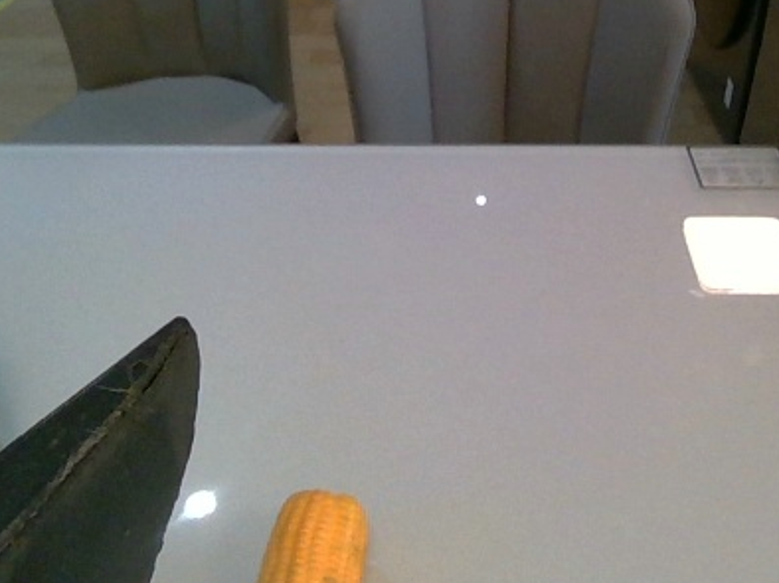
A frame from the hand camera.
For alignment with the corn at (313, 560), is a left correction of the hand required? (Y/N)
Y
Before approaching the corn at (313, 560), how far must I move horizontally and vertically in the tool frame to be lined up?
Go 7.8 cm to the left and 28.2 cm down.
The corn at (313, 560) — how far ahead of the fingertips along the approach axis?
15.9 cm from the fingertips.
